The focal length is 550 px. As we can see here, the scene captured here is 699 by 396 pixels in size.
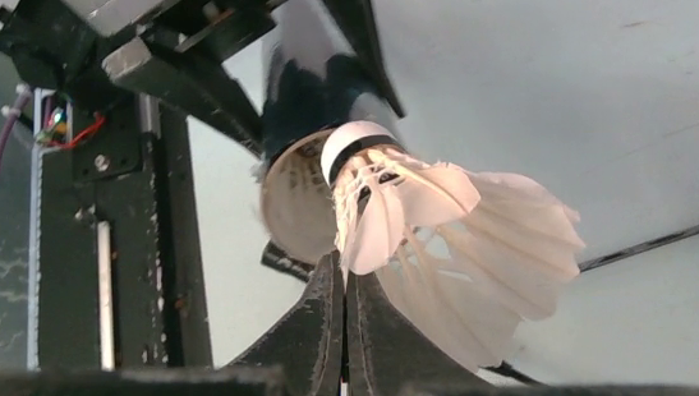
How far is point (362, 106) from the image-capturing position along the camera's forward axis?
231mm

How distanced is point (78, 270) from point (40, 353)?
7.8 centimetres

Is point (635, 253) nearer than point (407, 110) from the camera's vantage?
Yes

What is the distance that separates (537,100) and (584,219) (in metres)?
0.12

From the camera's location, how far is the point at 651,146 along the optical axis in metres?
0.47

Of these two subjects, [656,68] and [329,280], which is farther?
[656,68]

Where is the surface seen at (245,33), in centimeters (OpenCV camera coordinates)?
(-5.5, -8.7, 29.3)

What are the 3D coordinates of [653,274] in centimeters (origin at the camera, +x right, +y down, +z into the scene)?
(23.9, 6.0, 42.9)

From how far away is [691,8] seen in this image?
0.51 metres

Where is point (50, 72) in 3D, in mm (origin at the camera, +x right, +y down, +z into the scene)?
(-252, -106, 464)

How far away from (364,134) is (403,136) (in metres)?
0.34

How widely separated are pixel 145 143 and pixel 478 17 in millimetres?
350

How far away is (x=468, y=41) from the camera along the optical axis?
53.2cm

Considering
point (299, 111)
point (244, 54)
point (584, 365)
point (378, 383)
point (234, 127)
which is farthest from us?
point (244, 54)

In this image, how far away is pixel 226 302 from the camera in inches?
18.75

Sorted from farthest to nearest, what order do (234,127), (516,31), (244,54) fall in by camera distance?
(244,54)
(516,31)
(234,127)

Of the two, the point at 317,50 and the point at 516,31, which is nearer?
the point at 317,50

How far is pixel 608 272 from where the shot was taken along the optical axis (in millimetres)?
434

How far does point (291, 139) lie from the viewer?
0.688 feet

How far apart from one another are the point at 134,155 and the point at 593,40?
45.0cm

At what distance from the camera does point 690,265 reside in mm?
427

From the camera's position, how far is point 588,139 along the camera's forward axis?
478 millimetres

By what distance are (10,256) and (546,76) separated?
0.53 metres
